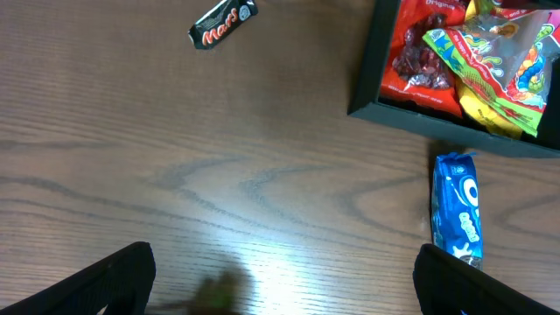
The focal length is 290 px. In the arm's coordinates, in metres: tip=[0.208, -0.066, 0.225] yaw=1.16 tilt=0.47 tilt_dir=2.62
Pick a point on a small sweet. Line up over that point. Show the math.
Small sweet: pixel (230, 13)
Spot straight below the gripper: (269, 189)
Error right in the image ≈ -0.044 m
Error up in the image ≈ 0.191 m
Image right, in the arm's axes = (cos(yaw), sin(yaw)) = (cos(1.16), sin(1.16)) = (0.399, 0.917)
Image up, in the arm's axes = (-sin(yaw), cos(yaw)) = (-0.917, 0.399)
Move = error right × image right + error up × image up = -0.044 × (0.399, 0.917) + 0.191 × (-0.917, 0.399) = (-0.193, 0.036) m
Target = tip + move = (0.208, -0.066) + (-0.193, 0.036) = (0.015, -0.030) m
Distance to move = √((-0.193)² + 0.036²) = 0.196 m
Already lined up (within 0.02 m)? 0.196 ≥ 0.02, so no
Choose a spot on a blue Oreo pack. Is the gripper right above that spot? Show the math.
Blue Oreo pack: pixel (456, 218)
Spot straight below the gripper: (269, 189)
Error right in the image ≈ 0.200 m
Error up in the image ≈ -0.028 m
Image right, in the arm's axes = (cos(yaw), sin(yaw)) = (cos(1.16), sin(1.16)) = (0.399, 0.917)
Image up, in the arm's axes = (-sin(yaw), cos(yaw)) = (-0.917, 0.399)
Move = error right × image right + error up × image up = 0.200 × (0.399, 0.917) + (-0.028) × (-0.917, 0.399) = (0.105, 0.172) m
Target = tip + move = (0.208, -0.066) + (0.105, 0.172) = (0.313, 0.106) m
Distance to move = √(0.105² + 0.172²) = 0.202 m
Lined up (within 0.02 m)? 0.202 ≥ 0.02, so no
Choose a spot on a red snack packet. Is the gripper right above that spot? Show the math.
Red snack packet: pixel (416, 77)
Spot straight below the gripper: (269, 189)
Error right in the image ≈ 0.152 m
Error up in the image ≈ 0.122 m
Image right, in the arm's axes = (cos(yaw), sin(yaw)) = (cos(1.16), sin(1.16)) = (0.399, 0.917)
Image up, in the arm's axes = (-sin(yaw), cos(yaw)) = (-0.917, 0.399)
Move = error right × image right + error up × image up = 0.152 × (0.399, 0.917) + 0.122 × (-0.917, 0.399) = (-0.051, 0.188) m
Target = tip + move = (0.208, -0.066) + (-0.051, 0.188) = (0.157, 0.122) m
Distance to move = √((-0.051)² + 0.188²) = 0.195 m
Lined up (within 0.02 m)? 0.195 ≥ 0.02, so no
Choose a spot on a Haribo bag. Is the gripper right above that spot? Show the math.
Haribo bag: pixel (499, 51)
Spot straight below the gripper: (269, 189)
Error right in the image ≈ 0.205 m
Error up in the image ≈ 0.134 m
Image right, in the arm's axes = (cos(yaw), sin(yaw)) = (cos(1.16), sin(1.16)) = (0.399, 0.917)
Image up, in the arm's axes = (-sin(yaw), cos(yaw)) = (-0.917, 0.399)
Move = error right × image right + error up × image up = 0.205 × (0.399, 0.917) + 0.134 × (-0.917, 0.399) = (-0.041, 0.241) m
Target = tip + move = (0.208, -0.066) + (-0.041, 0.241) = (0.167, 0.175) m
Distance to move = √((-0.041)² + 0.241²) = 0.244 m
Lined up (within 0.02 m)? 0.244 ≥ 0.02, so no
